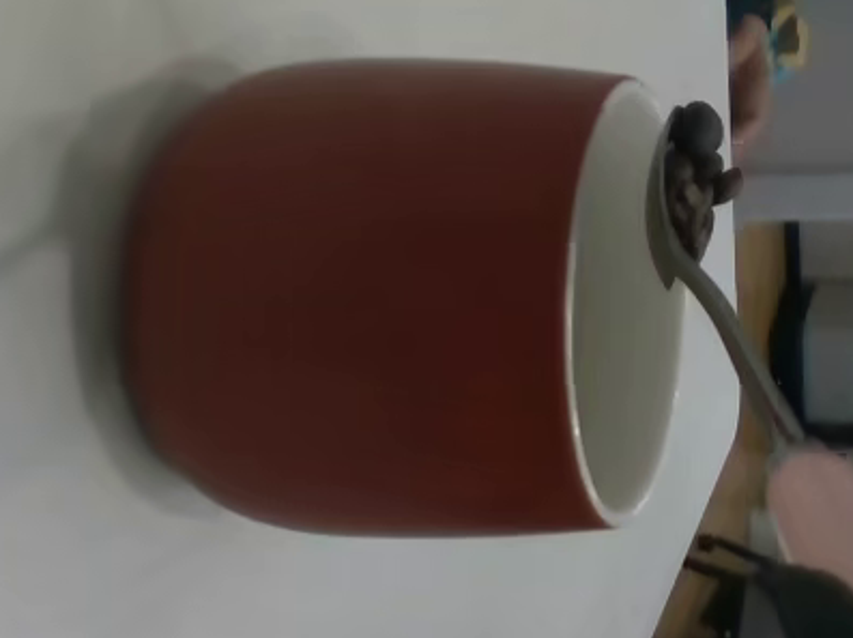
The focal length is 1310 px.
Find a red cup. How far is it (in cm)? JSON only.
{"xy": [366, 295], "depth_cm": 21.4}
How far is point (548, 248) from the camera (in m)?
0.204
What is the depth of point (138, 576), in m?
0.256
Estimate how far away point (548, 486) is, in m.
0.215
